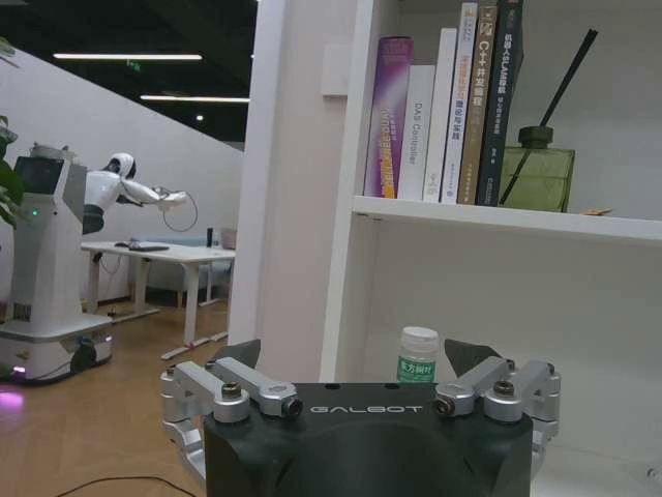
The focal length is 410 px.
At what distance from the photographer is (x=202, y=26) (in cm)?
513.4

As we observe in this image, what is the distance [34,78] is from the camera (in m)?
3.23

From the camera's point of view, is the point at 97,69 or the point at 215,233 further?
the point at 97,69

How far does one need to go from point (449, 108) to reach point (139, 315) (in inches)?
151.23

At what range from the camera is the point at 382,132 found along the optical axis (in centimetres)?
50.5

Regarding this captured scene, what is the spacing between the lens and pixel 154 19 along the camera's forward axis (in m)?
5.63

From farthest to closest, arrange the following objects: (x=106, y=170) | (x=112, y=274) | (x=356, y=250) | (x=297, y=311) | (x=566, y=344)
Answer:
(x=112, y=274) → (x=106, y=170) → (x=297, y=311) → (x=566, y=344) → (x=356, y=250)

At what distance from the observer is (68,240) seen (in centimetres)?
229.6

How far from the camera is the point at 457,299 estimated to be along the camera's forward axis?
663mm

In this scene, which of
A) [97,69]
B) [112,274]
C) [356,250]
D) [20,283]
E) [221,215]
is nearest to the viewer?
[356,250]

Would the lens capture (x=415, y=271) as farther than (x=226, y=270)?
No

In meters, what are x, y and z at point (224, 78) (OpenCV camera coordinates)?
(-1.643, -2.721, 6.268)

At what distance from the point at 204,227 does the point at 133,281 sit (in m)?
1.34

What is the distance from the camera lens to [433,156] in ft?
1.59

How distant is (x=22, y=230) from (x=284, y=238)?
216.9cm

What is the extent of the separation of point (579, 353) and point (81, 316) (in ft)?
8.81

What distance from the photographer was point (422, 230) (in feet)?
2.20

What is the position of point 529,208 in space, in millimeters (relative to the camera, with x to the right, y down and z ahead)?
(253, -58, 519)

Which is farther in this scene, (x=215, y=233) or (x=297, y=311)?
(x=215, y=233)

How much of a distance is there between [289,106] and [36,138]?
3477 mm

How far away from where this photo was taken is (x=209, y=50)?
5.74 meters

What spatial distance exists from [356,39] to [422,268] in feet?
1.20

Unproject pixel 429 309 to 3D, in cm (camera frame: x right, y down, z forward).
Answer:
(16.3, 9.1, 67.4)
